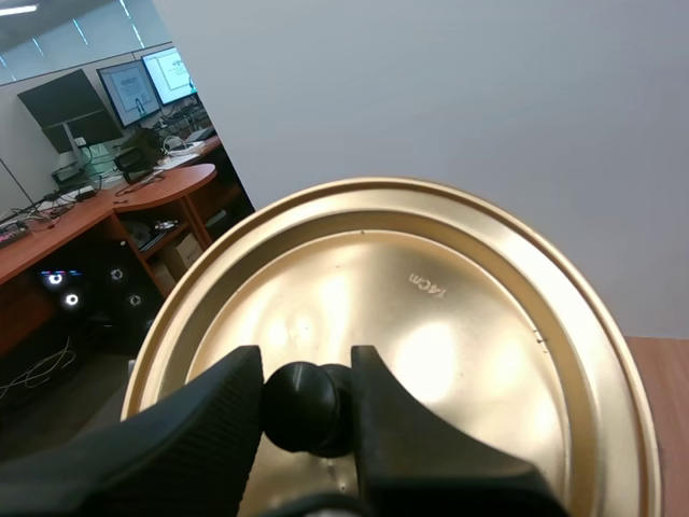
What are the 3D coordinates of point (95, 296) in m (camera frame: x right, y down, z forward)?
(-1.368, 0.209, 2.213)

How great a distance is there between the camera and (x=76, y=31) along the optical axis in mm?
3182

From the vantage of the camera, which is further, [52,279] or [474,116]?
[52,279]

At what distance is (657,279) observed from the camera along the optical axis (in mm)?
487

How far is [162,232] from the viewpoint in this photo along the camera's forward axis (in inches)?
98.48

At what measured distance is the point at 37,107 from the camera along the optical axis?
249.5cm

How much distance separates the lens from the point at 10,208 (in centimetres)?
238.4

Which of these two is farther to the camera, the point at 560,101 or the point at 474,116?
the point at 474,116

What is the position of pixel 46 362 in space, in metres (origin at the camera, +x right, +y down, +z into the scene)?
(-1.784, 0.614, 2.421)

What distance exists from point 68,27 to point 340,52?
3.758 meters

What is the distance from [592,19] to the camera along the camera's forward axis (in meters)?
0.361

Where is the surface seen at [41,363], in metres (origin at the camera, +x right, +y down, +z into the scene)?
(-1.799, 0.614, 2.399)

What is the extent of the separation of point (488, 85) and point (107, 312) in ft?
7.836

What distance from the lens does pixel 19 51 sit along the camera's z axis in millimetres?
2897

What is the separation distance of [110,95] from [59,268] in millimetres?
1294

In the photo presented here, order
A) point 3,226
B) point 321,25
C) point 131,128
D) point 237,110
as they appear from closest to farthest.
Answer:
1. point 321,25
2. point 237,110
3. point 3,226
4. point 131,128

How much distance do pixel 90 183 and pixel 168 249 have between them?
63.4cm

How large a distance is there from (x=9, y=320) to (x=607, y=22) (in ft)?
8.961

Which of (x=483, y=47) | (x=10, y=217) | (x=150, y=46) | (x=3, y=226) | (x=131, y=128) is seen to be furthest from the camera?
(x=150, y=46)

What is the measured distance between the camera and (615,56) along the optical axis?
37.3 cm

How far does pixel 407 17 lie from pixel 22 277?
8.470 ft

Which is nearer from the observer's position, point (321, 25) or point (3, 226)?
point (321, 25)

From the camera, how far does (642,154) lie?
41.3 cm
